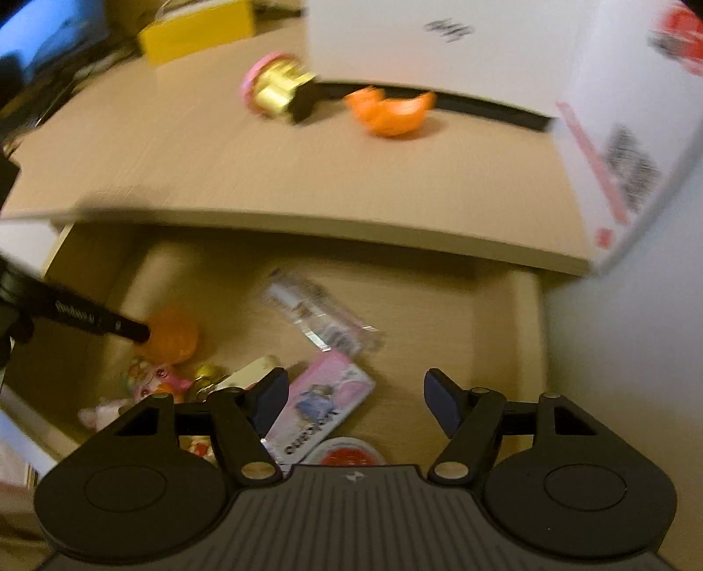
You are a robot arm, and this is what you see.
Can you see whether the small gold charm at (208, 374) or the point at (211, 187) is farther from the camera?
The small gold charm at (208, 374) is the more distant one.
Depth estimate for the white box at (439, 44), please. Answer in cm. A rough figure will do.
I'd say 18 cm.
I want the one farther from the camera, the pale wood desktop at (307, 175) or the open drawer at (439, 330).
The open drawer, it's more distant.
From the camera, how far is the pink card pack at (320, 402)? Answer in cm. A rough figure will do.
Estimated at 22 cm.
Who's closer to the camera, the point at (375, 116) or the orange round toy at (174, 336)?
Looks like the point at (375, 116).
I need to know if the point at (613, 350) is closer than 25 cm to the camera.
yes
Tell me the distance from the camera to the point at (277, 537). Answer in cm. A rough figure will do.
4 cm.
